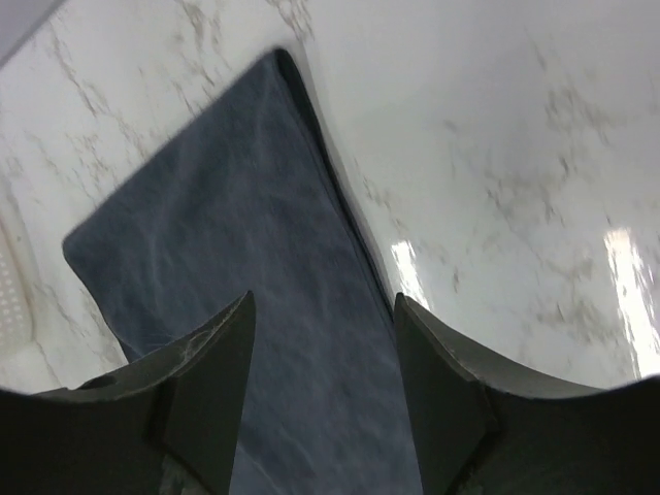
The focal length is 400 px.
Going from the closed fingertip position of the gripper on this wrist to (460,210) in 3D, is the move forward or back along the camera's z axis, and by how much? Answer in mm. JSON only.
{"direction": "forward", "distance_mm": 72}

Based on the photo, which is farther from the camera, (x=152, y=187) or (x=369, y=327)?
(x=152, y=187)

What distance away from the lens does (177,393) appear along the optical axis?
0.074 metres

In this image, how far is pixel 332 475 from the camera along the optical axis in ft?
0.955

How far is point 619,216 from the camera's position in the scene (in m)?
0.185

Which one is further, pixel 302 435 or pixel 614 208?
pixel 302 435

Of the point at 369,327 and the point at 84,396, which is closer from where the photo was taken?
the point at 84,396

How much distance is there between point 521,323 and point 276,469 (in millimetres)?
226

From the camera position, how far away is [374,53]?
22.7 cm

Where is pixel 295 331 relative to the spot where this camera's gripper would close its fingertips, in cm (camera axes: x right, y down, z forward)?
(-2.1, 3.7, 13.4)

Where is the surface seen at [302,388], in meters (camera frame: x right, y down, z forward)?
(-0.018, 0.101, 0.290)

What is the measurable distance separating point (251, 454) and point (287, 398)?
0.248 ft

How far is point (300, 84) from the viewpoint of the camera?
0.823 feet

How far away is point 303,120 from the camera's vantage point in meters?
0.248

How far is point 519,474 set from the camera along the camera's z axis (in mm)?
59

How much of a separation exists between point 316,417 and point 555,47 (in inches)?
10.44

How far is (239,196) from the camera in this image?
11.23 inches

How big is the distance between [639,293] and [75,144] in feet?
1.496

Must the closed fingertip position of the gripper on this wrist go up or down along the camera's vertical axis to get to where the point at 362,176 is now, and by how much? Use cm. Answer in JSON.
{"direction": "up", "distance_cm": 6.4}

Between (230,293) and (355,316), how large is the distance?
108mm

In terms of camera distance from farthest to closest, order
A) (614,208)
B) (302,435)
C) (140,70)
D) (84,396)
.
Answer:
(140,70) > (302,435) > (614,208) > (84,396)

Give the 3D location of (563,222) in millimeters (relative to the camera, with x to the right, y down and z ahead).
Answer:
(116, -13, 197)

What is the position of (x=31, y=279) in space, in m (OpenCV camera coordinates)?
(-0.362, 0.038, 0.487)

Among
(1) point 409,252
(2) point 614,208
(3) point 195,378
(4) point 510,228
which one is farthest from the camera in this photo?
(1) point 409,252

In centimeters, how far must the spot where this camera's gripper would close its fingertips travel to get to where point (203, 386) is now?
6.6

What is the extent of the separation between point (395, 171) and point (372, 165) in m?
0.015

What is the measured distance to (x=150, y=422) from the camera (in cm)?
6.3
